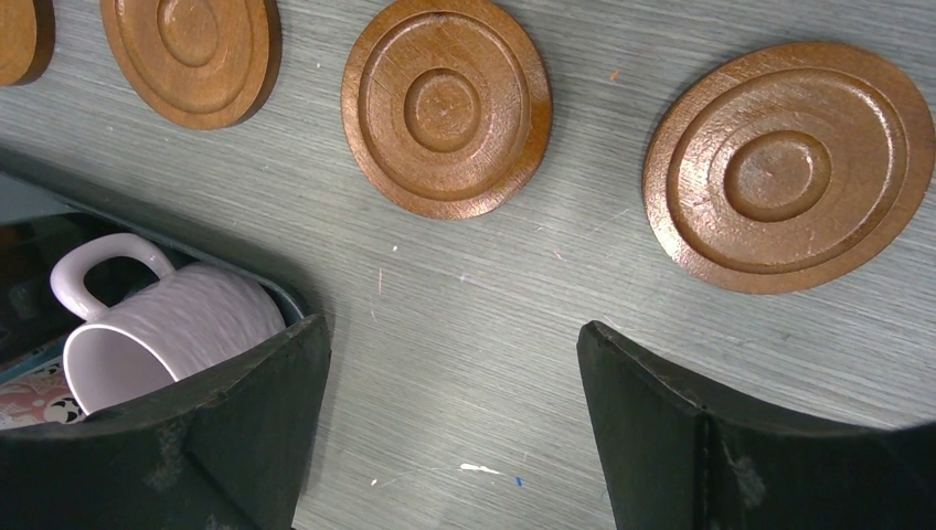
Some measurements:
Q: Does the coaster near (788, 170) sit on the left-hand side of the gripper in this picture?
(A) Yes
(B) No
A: B
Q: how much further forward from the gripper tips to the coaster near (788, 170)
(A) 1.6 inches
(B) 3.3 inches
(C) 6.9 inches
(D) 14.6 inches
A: B
